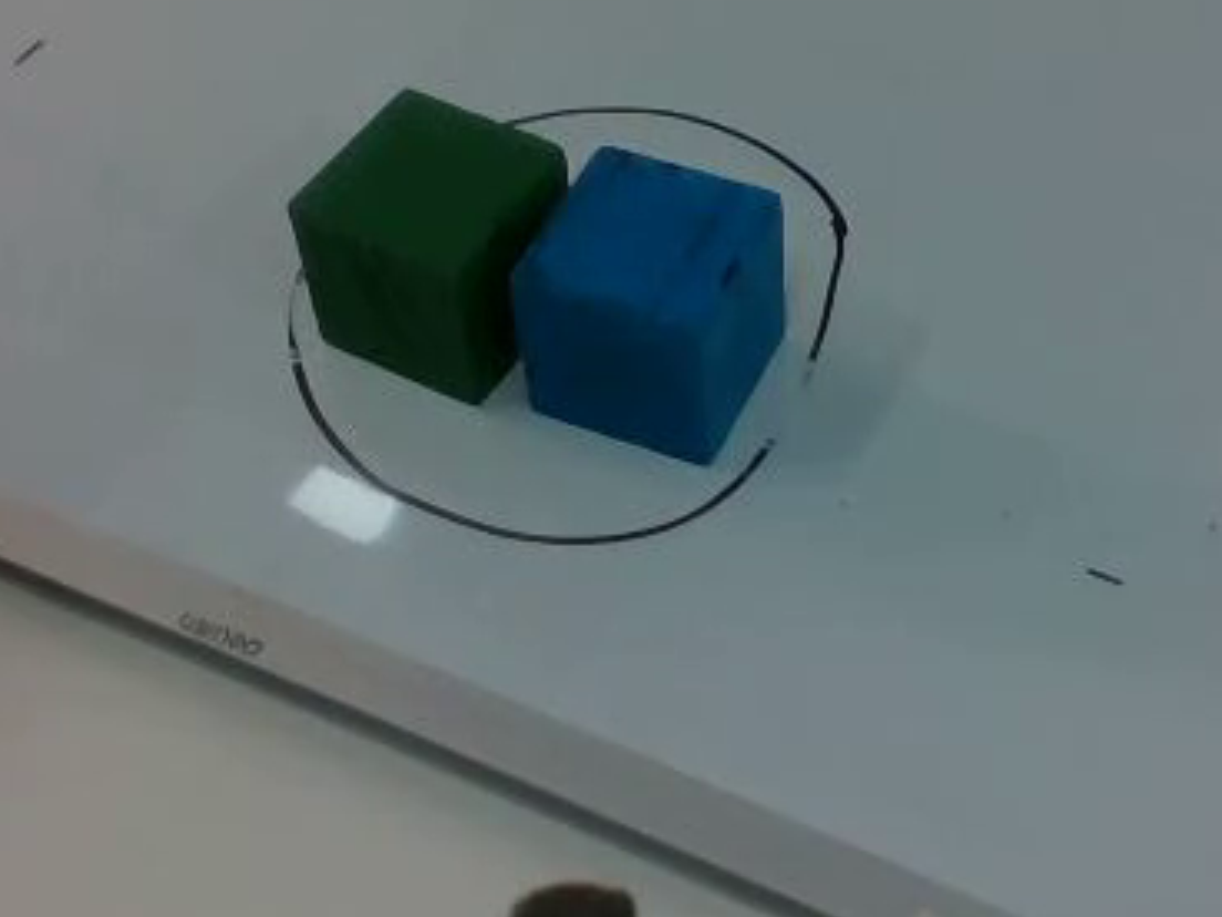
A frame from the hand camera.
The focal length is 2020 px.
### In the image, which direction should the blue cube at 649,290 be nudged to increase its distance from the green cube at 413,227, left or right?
right

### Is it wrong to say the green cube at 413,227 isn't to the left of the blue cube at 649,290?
yes

